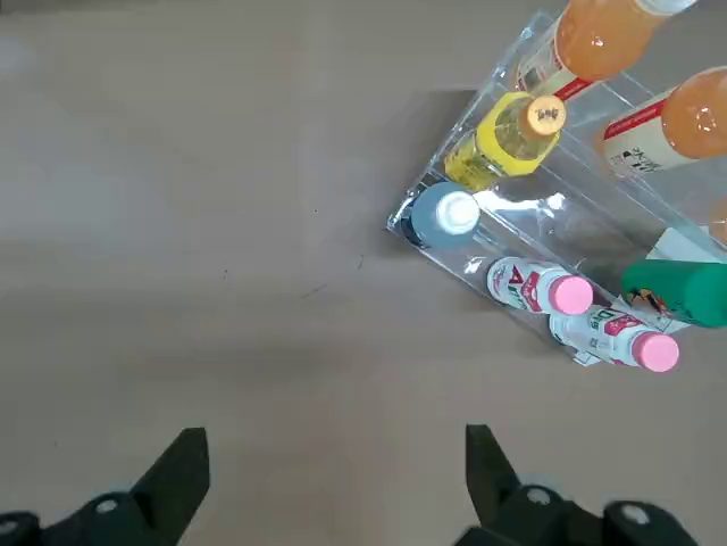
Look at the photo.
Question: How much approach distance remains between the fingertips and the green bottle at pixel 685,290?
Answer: About 11.1 inches.

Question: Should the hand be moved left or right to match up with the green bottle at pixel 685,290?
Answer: Right.

